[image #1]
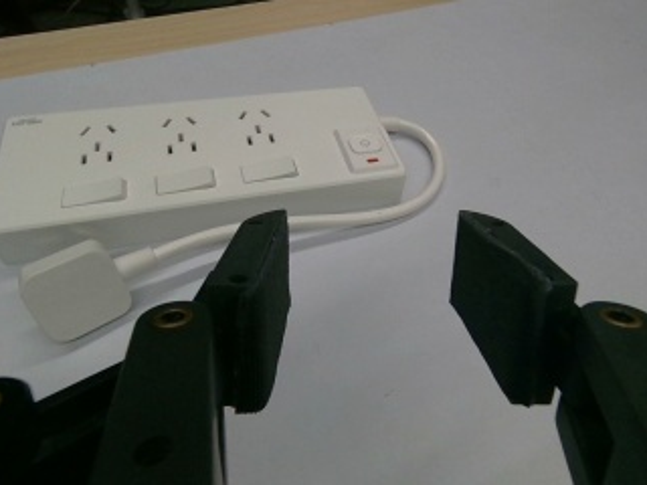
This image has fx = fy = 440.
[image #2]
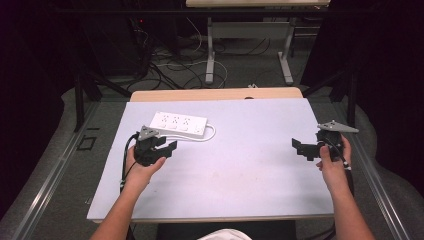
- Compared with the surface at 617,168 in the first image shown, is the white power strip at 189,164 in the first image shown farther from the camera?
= Nope
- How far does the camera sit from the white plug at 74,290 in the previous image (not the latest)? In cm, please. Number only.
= 19.0
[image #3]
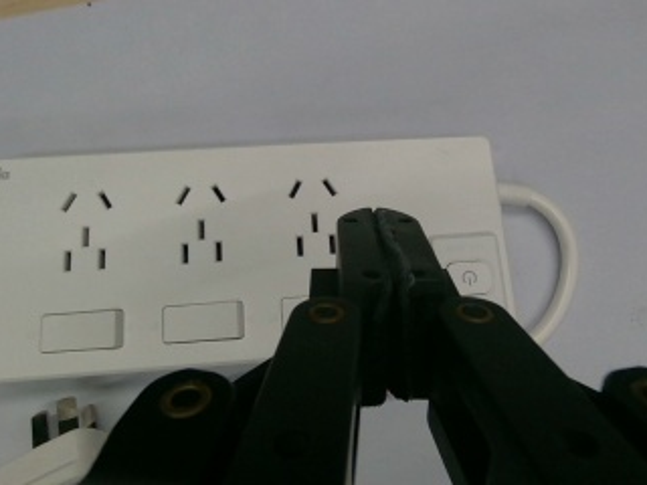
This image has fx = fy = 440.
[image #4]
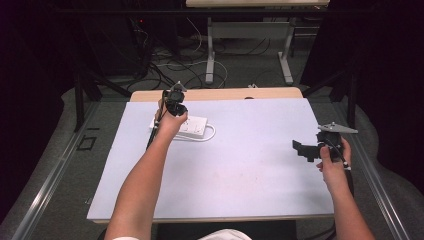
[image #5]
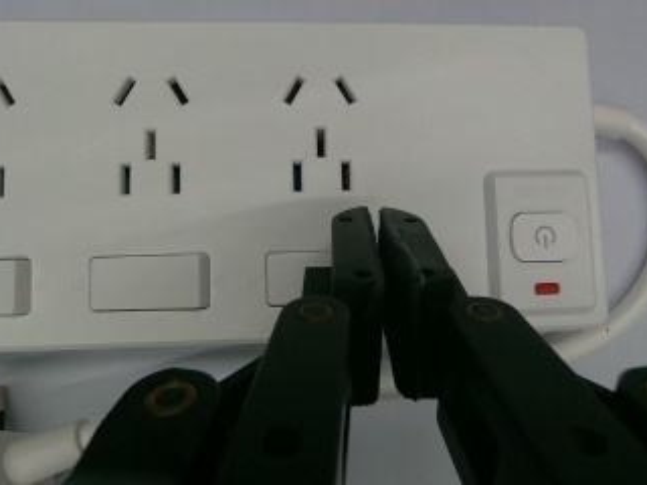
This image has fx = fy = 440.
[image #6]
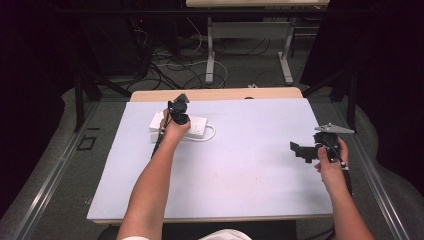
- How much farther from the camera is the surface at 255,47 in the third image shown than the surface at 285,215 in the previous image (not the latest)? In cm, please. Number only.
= 10.0
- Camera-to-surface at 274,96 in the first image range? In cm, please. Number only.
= 28.0
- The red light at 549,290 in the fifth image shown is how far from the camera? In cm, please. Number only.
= 11.2
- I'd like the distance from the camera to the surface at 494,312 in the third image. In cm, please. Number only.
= 7.5
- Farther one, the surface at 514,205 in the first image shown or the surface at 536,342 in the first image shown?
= surface at 514,205 in the first image shown
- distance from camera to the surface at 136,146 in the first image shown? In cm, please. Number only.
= 24.6
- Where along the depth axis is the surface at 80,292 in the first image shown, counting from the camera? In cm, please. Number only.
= 19.2
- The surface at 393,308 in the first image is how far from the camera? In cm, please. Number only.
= 22.2
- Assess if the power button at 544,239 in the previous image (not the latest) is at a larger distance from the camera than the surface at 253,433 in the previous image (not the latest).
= Yep
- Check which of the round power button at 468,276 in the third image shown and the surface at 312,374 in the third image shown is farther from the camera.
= round power button at 468,276 in the third image shown
